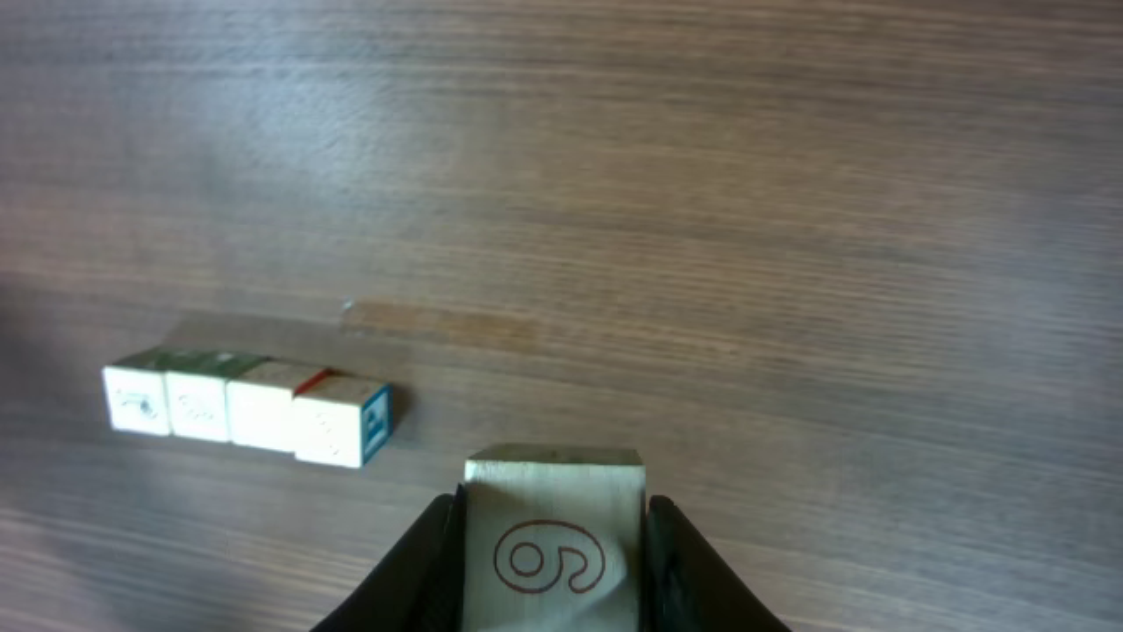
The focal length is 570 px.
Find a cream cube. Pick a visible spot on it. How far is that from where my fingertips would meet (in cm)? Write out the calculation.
Where the fingertips would meet: pixel (554, 523), depth ≈ 9.5 cm
Cream cube: pixel (197, 378), depth ≈ 24.0 cm
Forward = object depth - fingertip depth = 24.0 - 9.5 = 14.5 cm
Right of the fingertips ≈ -15.2 cm
Down from the fingertips ≈ -0.8 cm
Distance = sqrt(forward^2 + right^2 + down^2) = sqrt(14.5^2 + (-15.2)^2 + (-0.8)^2) = 21.0 cm
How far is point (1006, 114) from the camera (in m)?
0.20
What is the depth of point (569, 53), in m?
0.22
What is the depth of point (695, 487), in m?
0.25
